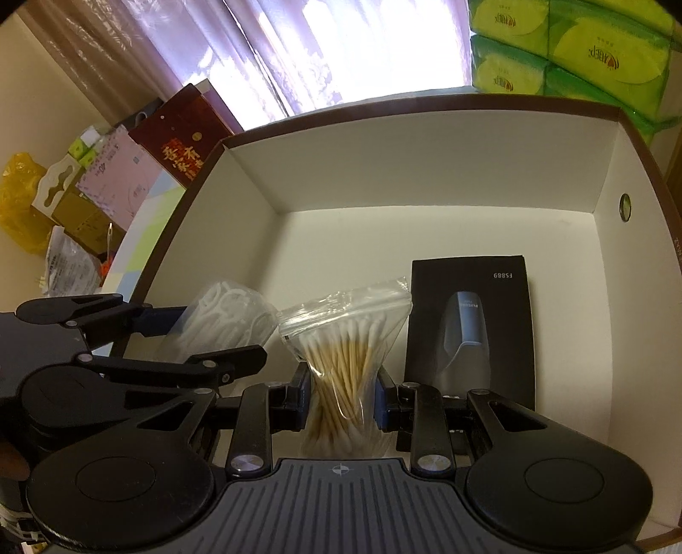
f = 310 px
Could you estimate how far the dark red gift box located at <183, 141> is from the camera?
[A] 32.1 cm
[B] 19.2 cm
A
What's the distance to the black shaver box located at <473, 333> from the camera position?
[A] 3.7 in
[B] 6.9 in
B
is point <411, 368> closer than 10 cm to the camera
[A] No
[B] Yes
A
